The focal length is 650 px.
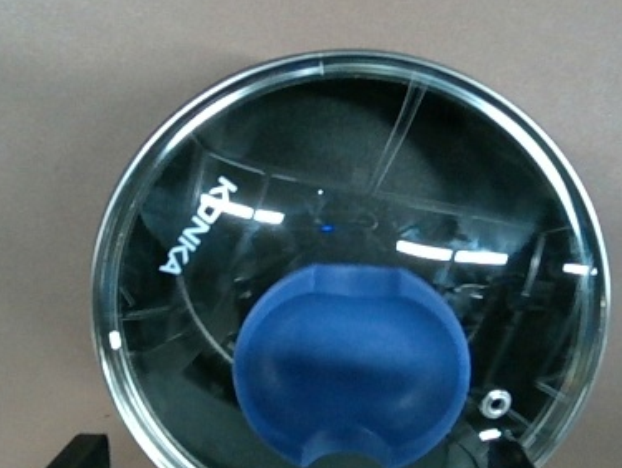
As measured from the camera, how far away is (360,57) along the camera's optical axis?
7.86 inches

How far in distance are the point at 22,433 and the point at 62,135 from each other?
14.8 cm

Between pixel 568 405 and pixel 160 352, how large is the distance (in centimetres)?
14.2

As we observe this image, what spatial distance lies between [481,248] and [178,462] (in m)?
0.131

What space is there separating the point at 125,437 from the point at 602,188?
0.837ft

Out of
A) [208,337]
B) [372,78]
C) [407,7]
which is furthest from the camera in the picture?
[407,7]

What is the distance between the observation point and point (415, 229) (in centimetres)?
22.3

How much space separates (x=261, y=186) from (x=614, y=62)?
0.174 meters

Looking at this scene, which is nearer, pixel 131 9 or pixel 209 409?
pixel 209 409

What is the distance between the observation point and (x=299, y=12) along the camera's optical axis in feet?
0.906

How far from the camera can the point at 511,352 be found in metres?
0.219

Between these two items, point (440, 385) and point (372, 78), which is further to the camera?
point (372, 78)

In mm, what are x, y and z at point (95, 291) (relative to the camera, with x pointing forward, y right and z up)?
(218, -72, -19)

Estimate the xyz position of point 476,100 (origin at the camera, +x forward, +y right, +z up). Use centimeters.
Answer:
(19.9, 5.2, 4.2)

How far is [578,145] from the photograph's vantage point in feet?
0.927

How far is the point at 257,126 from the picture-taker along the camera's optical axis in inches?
8.16

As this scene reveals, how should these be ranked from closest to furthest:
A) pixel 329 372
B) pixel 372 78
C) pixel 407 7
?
pixel 329 372
pixel 372 78
pixel 407 7

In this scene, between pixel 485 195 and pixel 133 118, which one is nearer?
pixel 485 195

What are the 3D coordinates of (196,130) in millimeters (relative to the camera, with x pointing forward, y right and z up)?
(204, -36, 33)

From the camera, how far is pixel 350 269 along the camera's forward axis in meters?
0.163

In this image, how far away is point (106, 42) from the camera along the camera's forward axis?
0.281 meters

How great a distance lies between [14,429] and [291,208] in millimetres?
203

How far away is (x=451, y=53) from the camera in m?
0.277
